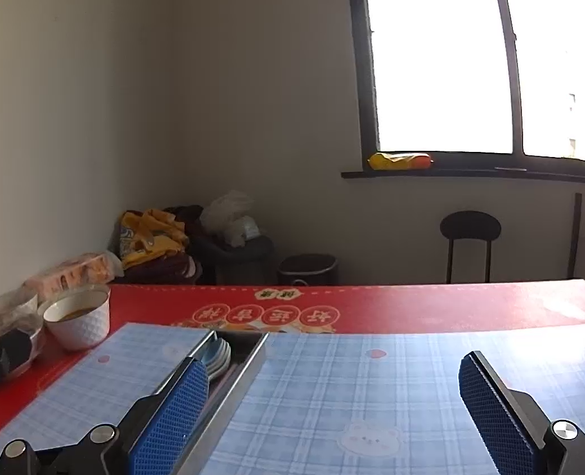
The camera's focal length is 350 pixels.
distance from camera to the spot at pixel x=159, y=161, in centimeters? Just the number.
142.8
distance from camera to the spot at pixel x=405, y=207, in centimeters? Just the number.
134.6
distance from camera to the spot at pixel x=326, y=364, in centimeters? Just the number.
46.0
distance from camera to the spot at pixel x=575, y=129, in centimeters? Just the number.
118.6
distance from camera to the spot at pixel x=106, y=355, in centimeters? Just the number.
52.8
